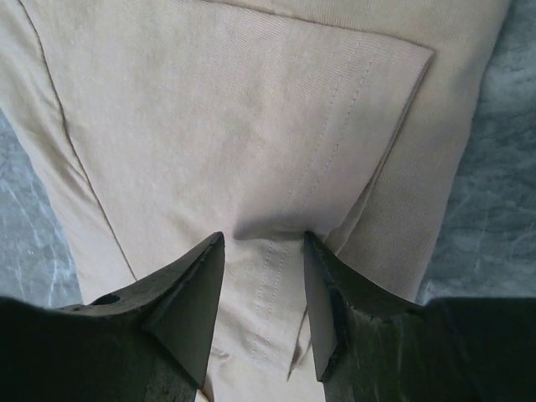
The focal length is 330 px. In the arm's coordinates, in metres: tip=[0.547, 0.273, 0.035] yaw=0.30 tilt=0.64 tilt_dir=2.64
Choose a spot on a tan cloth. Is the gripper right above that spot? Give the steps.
Tan cloth: at (173, 121)
Going straight down, the gripper lands at: (272, 231)
Error right in the picture ~ -0.054 m
Error up in the picture ~ 0.047 m
Picture right, in the arm's axes = (cos(yaw), sin(yaw)) = (cos(0.30), sin(0.30)) = (0.955, 0.296)
Picture up, in the arm's axes = (-sin(yaw), cos(yaw)) = (-0.296, 0.955)
Move = error right * picture right + error up * picture up = -0.054 * (0.955, 0.296) + 0.047 * (-0.296, 0.955) = (-0.065, 0.029) m
Goal = tip + move = (0.547, 0.273) + (-0.065, 0.029) = (0.482, 0.302) m
Distance to move = sqrt((-0.065)**2 + 0.029**2) = 0.071 m
Lined up (within 0.02 m)? 0.071 >= 0.02, so no
